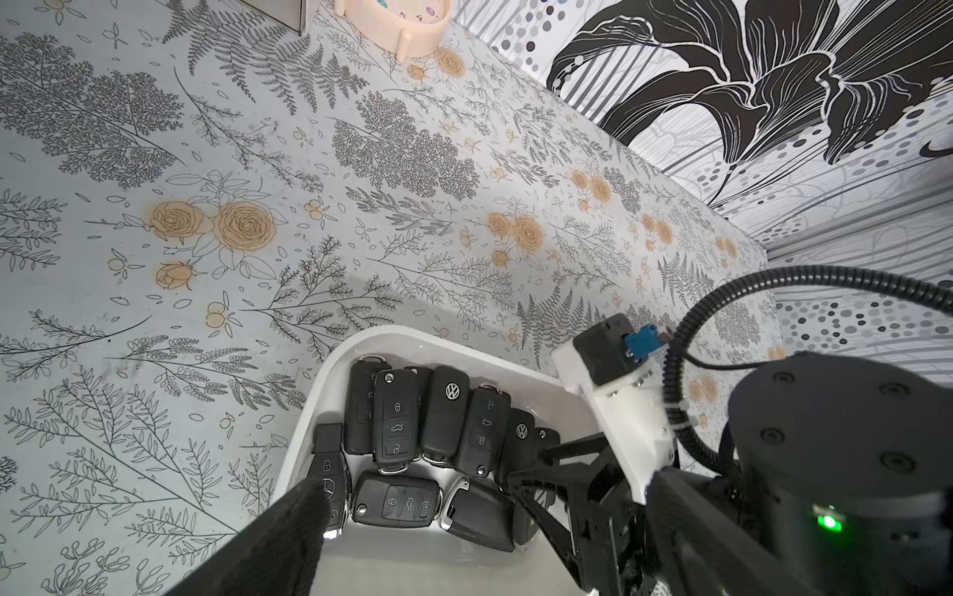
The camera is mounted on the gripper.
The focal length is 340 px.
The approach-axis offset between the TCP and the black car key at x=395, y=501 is 9.8 cm.
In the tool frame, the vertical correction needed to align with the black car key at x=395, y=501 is 15.2 cm down.
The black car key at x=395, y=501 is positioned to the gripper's left.
